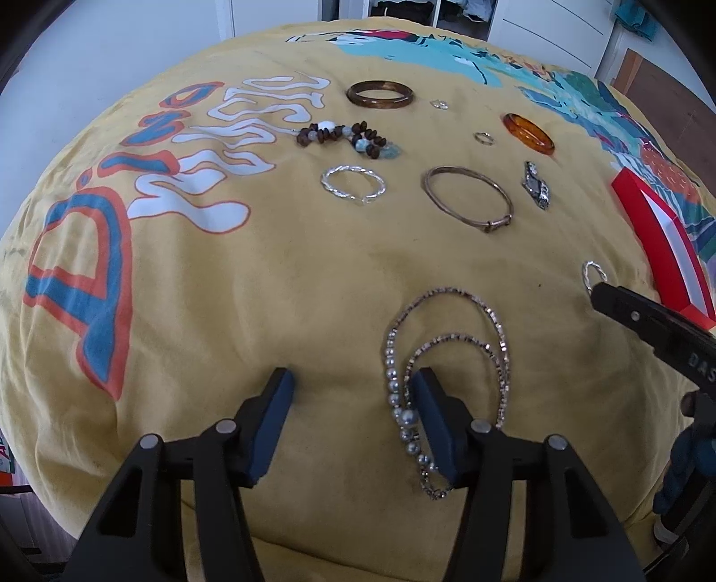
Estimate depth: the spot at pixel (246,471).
Its depth is about 6.0cm.

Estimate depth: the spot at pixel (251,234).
Its depth is about 12.7cm.

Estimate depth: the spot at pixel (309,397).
Its depth is about 10.0cm.

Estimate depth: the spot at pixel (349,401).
Its depth is about 10.0cm.

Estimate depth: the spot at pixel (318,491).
Its depth is about 8.5cm.

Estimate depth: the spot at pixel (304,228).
Its depth is about 13.3cm.

